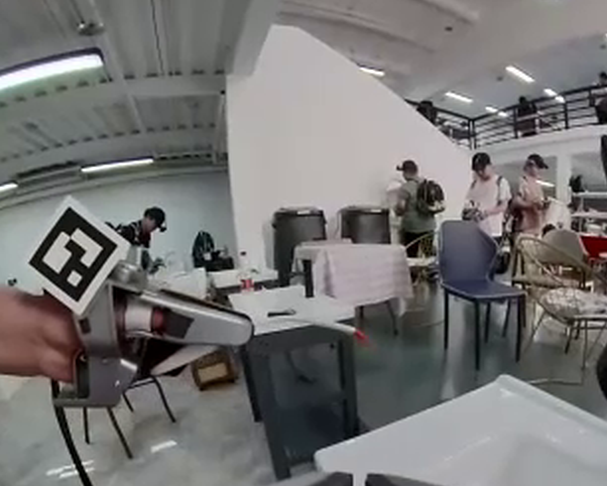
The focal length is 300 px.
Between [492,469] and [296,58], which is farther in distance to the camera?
[296,58]

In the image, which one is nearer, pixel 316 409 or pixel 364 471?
pixel 364 471

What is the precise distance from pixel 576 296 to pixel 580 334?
1.17 meters

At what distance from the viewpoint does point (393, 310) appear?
6.798ft

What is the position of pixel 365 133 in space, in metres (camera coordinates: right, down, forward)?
(0.830, -1.556, 4.223)

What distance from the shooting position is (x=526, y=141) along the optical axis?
5473 millimetres

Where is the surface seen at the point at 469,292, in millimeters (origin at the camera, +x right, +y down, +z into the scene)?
(896, 238, 1459)

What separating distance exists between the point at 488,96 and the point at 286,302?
7.89 meters

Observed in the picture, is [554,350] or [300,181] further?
[300,181]

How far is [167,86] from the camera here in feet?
10.56

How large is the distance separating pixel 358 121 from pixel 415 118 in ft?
3.92

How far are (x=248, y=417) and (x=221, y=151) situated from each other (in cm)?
469.1

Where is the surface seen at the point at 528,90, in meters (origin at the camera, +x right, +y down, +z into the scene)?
(5.200, -4.128, 6.097)

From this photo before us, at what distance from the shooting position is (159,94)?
3197 millimetres

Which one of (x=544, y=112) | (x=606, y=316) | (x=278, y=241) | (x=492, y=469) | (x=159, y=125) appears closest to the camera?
(x=492, y=469)

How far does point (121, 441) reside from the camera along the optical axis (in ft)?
4.38

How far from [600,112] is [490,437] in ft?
23.54

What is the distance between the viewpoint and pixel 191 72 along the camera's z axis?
10.655ft

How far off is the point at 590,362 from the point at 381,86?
175.98 inches

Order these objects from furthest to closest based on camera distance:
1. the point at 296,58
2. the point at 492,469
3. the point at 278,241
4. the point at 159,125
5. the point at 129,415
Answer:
the point at 159,125
the point at 296,58
the point at 278,241
the point at 129,415
the point at 492,469

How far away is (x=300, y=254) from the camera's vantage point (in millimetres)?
2308

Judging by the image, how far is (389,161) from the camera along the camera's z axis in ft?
14.37

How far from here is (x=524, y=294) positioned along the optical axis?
54.13 inches
